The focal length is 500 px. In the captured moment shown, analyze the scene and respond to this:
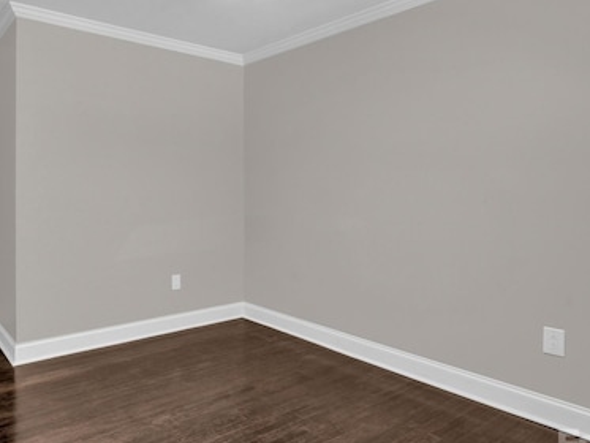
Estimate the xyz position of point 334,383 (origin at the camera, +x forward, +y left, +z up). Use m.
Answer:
(3.36, -0.23, -1.03)

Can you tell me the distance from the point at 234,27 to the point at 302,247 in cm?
187

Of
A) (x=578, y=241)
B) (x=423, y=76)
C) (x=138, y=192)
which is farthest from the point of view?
(x=138, y=192)

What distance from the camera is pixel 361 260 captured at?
382cm

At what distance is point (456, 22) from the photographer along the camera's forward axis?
10.5 ft

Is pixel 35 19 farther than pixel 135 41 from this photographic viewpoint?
No

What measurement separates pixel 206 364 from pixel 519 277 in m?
2.05

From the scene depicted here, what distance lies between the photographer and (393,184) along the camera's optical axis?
360 centimetres

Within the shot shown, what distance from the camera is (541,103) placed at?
2913 millimetres

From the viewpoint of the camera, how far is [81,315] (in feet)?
12.0

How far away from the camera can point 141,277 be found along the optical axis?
402 cm

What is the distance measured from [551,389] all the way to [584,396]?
0.48ft

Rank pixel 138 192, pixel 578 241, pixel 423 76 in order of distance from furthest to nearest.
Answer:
pixel 138 192 > pixel 423 76 > pixel 578 241

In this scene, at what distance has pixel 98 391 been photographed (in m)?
3.00

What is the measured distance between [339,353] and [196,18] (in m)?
2.74

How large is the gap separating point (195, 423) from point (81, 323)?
4.85 ft

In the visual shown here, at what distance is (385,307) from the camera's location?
3689 mm

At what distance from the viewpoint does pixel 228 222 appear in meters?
4.67

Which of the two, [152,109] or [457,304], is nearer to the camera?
[457,304]

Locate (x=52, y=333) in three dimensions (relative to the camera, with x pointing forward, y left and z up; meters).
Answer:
(3.50, 1.78, -0.82)

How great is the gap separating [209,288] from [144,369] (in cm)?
124

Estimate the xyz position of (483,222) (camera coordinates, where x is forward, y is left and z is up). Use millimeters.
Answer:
(3188, -1087, 8)

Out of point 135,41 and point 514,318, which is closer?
point 514,318
